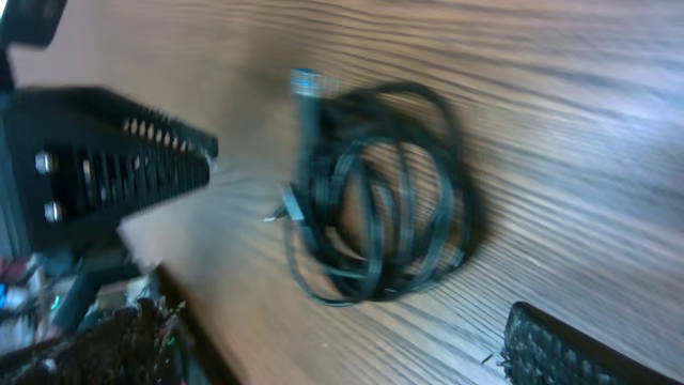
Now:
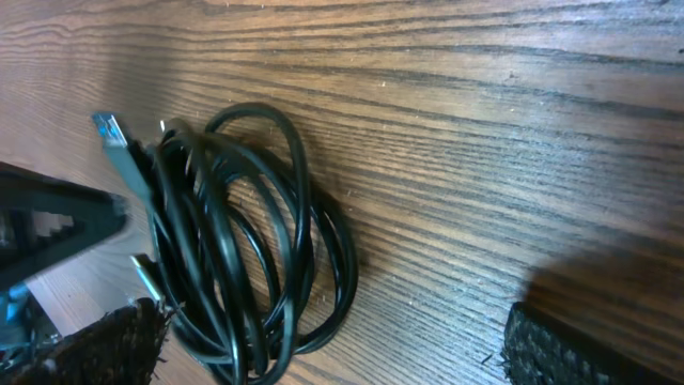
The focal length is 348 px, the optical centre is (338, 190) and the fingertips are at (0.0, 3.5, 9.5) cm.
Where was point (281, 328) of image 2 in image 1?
[424, 262]
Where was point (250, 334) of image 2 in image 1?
[401, 258]
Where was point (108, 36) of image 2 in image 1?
[270, 7]
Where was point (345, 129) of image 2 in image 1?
[504, 112]
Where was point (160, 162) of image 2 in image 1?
[338, 115]
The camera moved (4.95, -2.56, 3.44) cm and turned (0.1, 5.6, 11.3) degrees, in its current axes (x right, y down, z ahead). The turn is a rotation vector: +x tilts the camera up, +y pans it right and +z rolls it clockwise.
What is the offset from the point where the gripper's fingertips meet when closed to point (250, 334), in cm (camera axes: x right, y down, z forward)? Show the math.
In image 1: (401, 258)
Lens distortion: small
With the camera's turn undone = (401, 258) rotated by (-0.1, -5.6, -11.3) degrees = (379, 247)
Disparity in x = 379 - 250 = 129 px
Pixels from centre = 379 - 338 = 41 px
Depth = (focal length × move right - pixels from centre × move ahead) / disparity = (348 × 4.95 - 41 × 3.44) / 129 = (1722.6 - 141.04) / 129 = 1581.56 / 129 = 12.3 cm
Right of the camera = (x - centre x) × depth / focal length = (250 - 338) × 12.3 / 348 = -3.1 cm
Down from the camera = (y - centre y) × depth / focal length = (334 - 190) × 12.3 / 348 = 5.1 cm
From the fingertips = (right, down, depth) - fingertips = (-3.1, 5.1, 12.3) - (0.0, 3.5, 9.5) = (-3.1, 1.6, 2.8) cm
Between the fingers? no
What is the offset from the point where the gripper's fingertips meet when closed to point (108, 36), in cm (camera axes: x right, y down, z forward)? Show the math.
In image 1: (270, 7)
Lens distortion: small
With the camera's turn undone = (270, 7) rotated by (-0.1, -5.6, -11.3) degrees = (198, 23)
Disparity in x = 198 - 108 = 90 px
Pixels from centre = 198 - 338 = -140 px
Depth = (focal length × move right - pixels from centre × move ahead) / disparity = (348 × 4.95 - (-140) × 3.44) / 90 = (1722.6 - (-481.6)) / 90 = 2204.2 / 90 = 24.5 cm
Right of the camera ≈ -16.5 cm
Down from the camera ≈ -11.0 cm
From the fingertips = (right, down, depth) - fingertips = (-16.5, -11.0, 24.5) - (0.0, 3.5, 9.5) = (-16.5, -14.5, 15.0) cm
Between the fingers? no
